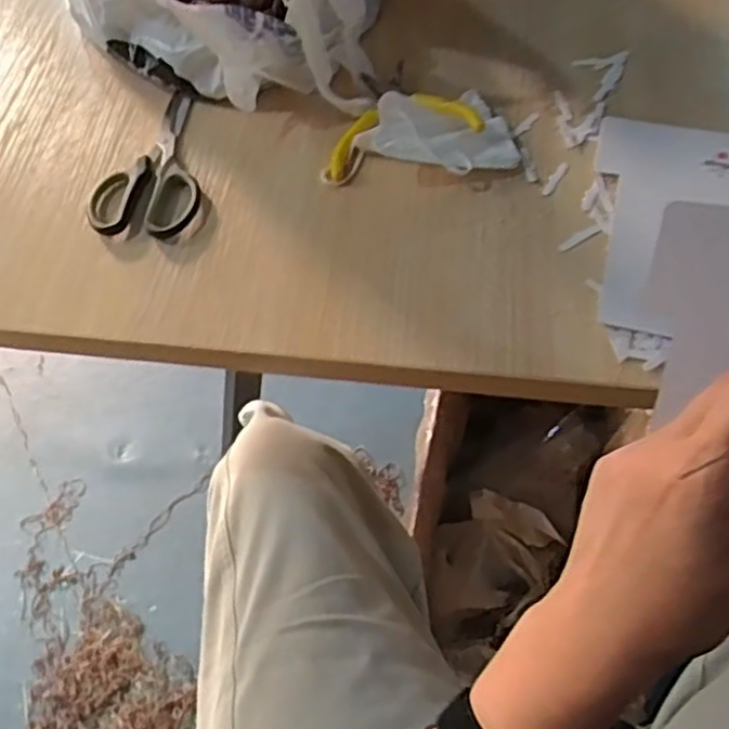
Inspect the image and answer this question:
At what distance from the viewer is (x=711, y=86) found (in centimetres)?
57.5

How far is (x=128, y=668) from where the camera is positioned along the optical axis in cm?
107.0

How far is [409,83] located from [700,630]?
1.410ft

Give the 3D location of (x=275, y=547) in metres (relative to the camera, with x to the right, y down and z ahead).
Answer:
(-0.071, 0.146, 0.574)

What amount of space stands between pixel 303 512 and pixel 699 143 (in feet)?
1.299

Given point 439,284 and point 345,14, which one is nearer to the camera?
point 439,284

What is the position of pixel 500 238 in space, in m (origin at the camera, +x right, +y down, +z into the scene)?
(0.090, -0.082, 0.493)

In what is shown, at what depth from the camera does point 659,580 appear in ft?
0.927

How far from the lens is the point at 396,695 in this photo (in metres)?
0.515

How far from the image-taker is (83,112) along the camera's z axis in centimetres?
58.4

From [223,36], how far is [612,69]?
289 mm

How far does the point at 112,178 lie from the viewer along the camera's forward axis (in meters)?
0.532

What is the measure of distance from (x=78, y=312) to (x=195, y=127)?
0.577 feet

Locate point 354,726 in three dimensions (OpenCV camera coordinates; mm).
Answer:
(-7, 249, 494)

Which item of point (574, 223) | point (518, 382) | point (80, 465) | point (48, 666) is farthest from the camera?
point (80, 465)

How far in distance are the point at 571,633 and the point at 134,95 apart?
509 mm

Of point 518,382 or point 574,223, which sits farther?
point 574,223

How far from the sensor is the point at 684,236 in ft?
1.152

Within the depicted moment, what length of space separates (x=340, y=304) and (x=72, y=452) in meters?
0.953

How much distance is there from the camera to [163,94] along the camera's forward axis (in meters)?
0.578

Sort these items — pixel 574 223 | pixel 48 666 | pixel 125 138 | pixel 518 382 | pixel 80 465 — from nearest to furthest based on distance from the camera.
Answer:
1. pixel 518 382
2. pixel 574 223
3. pixel 125 138
4. pixel 48 666
5. pixel 80 465

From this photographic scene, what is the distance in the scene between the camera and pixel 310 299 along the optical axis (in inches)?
18.84
